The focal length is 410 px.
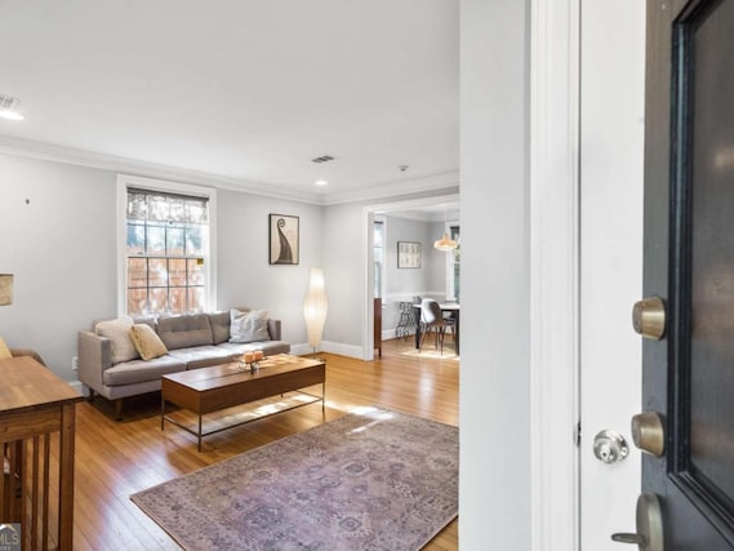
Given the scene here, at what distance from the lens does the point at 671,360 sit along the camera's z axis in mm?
552

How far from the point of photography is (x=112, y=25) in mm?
1930

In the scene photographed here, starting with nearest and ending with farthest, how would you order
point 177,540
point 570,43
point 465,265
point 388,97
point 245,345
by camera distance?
point 570,43
point 465,265
point 177,540
point 388,97
point 245,345

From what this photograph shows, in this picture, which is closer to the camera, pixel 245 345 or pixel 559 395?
pixel 559 395

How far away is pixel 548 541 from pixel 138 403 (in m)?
4.02

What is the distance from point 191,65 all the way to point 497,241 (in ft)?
6.97

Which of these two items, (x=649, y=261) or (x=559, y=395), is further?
(x=559, y=395)

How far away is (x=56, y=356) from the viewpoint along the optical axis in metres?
3.81

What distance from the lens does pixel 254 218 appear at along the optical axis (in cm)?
552

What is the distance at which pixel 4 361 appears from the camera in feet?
7.25

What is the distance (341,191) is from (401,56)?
379 centimetres

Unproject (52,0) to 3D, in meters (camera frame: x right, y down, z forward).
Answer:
(-1.38, -1.21, 1.74)

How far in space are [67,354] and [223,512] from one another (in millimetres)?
2845

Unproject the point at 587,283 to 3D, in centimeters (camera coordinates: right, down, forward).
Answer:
(45, 2, 86)

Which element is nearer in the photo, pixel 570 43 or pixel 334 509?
pixel 570 43

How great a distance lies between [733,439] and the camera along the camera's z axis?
0.43m

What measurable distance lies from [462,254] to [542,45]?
1.83ft

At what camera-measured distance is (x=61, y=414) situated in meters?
1.63

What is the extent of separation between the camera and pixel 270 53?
222cm

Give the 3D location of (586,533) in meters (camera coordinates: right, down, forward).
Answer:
(0.45, 0.53, 0.86)

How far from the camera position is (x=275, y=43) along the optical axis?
2.13 meters

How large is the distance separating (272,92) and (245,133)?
0.89 m

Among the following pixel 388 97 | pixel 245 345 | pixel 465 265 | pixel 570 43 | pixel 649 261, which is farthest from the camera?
pixel 245 345
